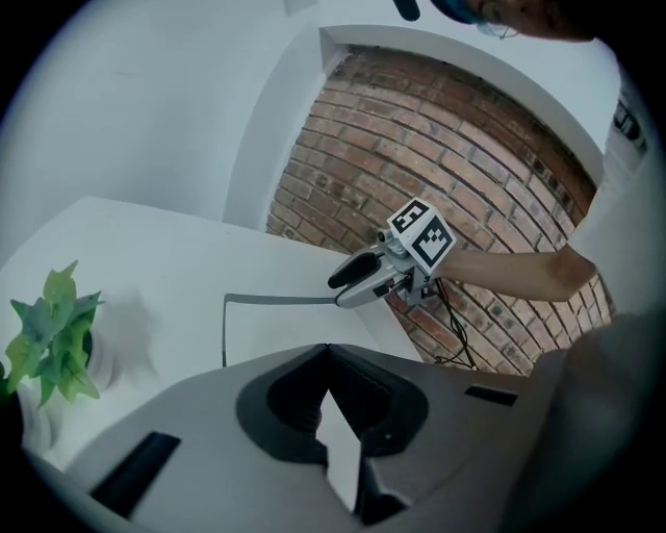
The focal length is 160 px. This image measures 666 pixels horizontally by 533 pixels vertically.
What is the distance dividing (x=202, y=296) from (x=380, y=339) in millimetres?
289

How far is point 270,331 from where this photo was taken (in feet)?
0.61

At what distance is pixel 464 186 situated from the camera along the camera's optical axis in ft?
1.03

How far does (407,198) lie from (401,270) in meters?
0.29

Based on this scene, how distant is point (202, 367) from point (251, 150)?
58.9 cm

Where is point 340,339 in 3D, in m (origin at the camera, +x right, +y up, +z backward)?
(0.014, -0.113, -0.225)

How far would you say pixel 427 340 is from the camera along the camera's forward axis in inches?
18.11

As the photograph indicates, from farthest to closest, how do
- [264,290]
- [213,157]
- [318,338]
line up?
1. [213,157]
2. [264,290]
3. [318,338]

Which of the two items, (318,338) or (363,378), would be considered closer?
(363,378)

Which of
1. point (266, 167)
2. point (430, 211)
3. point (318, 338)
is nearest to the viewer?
point (430, 211)

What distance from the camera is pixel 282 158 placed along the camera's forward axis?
0.53 meters

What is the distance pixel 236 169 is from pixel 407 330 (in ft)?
2.60

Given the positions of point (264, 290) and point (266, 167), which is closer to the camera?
point (264, 290)

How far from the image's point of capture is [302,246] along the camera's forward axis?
0.40 meters

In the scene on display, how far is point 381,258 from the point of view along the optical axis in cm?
24.2

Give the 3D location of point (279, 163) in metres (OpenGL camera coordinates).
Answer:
(-0.202, 0.398, -0.533)

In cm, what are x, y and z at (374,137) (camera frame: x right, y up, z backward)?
(12.8, 38.2, -38.4)

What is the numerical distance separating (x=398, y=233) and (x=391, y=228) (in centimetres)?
2.5

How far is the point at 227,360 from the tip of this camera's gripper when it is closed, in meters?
0.13

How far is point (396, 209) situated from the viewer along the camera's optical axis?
16.35 inches

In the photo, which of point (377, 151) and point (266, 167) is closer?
point (377, 151)

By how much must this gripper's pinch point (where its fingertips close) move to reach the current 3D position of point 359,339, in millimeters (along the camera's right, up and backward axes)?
(38, -68, -131)

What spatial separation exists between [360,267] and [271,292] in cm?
15.9

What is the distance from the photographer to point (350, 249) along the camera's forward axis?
0.51 meters

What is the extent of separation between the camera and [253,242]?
31.4cm

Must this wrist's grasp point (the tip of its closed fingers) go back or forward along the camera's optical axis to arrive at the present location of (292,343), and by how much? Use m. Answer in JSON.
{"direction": "forward", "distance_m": 0.077}

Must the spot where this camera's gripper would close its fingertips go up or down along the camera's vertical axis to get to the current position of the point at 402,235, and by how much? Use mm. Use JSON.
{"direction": "up", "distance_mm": 94}
